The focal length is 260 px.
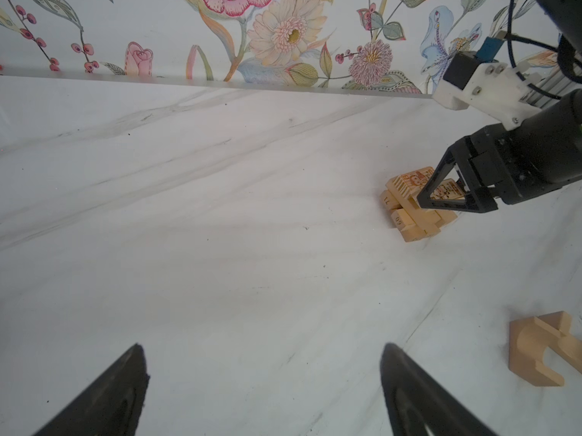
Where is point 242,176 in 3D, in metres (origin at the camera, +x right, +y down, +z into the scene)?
(-0.072, -0.057, 0.369)

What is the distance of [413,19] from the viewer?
19.91 inches

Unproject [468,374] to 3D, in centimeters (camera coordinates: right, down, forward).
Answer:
(19.3, 16.1, 31.0)

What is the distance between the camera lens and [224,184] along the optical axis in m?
0.356

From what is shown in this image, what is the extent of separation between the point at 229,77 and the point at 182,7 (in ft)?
0.424

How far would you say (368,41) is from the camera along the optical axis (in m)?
0.515

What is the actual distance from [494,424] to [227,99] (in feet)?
1.737

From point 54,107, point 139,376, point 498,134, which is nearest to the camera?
point 139,376

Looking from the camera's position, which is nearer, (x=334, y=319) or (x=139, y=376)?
(x=139, y=376)

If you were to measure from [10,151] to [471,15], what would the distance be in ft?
2.623

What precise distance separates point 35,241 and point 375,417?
1.306ft

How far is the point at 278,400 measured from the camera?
9.85 inches

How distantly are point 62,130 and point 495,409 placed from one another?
620 millimetres

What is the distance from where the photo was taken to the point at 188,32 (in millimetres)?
421

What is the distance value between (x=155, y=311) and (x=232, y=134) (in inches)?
10.47

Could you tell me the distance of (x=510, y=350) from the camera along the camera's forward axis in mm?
334

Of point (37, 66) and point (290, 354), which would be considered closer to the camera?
point (290, 354)

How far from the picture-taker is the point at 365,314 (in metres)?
0.313

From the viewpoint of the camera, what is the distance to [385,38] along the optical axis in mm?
519

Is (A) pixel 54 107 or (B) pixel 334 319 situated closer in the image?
(B) pixel 334 319

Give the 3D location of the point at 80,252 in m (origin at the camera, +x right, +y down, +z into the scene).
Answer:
(-0.236, 0.036, 0.266)

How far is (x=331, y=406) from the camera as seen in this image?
0.850ft

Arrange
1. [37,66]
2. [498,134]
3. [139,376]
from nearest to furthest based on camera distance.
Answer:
[139,376] < [498,134] < [37,66]
